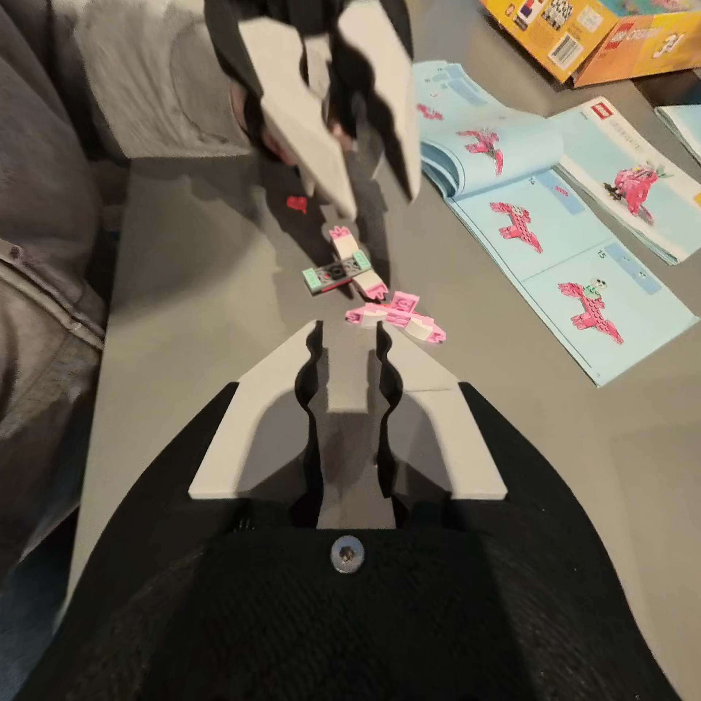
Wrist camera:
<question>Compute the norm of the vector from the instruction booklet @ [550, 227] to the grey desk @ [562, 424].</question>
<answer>It comes to 17.7 cm.</answer>
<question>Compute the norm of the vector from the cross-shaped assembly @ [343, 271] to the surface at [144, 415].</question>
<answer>It comes to 16.0 cm.</answer>
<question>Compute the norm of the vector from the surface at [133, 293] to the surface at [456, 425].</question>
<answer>It comes to 22.8 cm.</answer>
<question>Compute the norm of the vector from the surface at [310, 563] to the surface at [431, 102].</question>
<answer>It comes to 41.3 cm.</answer>
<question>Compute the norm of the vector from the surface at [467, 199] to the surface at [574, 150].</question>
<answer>It comes to 15.3 cm.</answer>
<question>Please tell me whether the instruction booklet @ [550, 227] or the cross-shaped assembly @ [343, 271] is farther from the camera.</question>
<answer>It's the instruction booklet.</answer>
